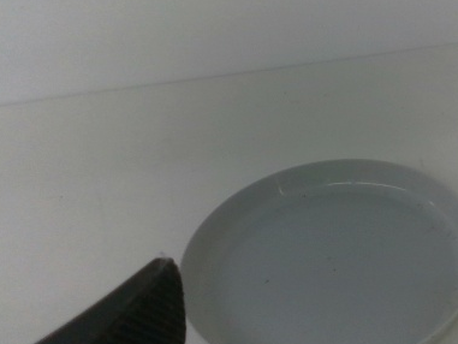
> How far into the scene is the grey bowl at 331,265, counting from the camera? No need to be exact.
34 cm.
